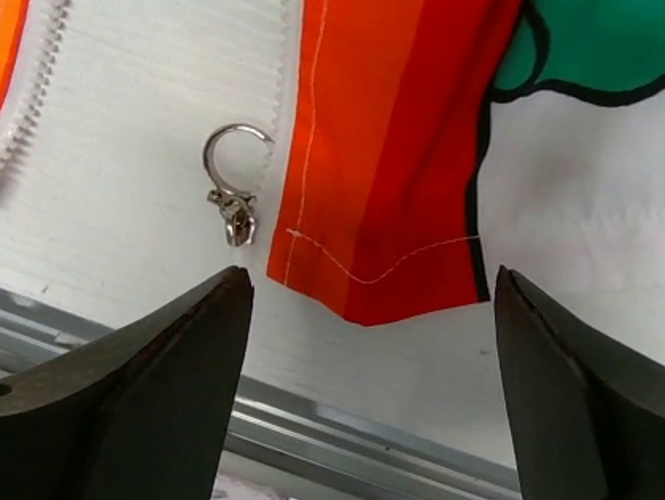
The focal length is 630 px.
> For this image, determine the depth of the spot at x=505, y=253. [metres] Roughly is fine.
Around 0.16 m.
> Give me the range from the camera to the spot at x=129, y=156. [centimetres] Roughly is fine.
I'd estimate 18 cm.
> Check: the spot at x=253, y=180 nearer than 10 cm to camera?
No
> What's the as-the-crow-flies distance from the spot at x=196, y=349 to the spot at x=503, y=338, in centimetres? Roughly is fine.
My estimate is 7 cm.
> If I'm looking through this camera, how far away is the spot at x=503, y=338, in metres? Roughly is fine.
That's 0.14 m.
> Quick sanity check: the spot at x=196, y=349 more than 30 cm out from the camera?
No
